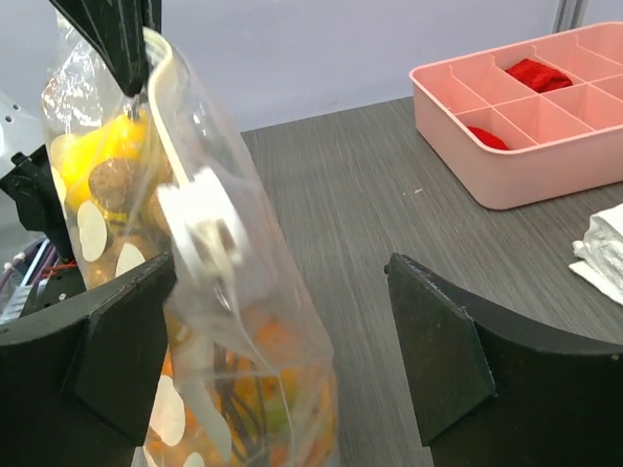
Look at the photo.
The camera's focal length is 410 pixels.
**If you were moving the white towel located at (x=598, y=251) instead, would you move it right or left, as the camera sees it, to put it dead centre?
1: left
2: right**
1

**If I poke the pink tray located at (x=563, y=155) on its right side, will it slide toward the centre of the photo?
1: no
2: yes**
2

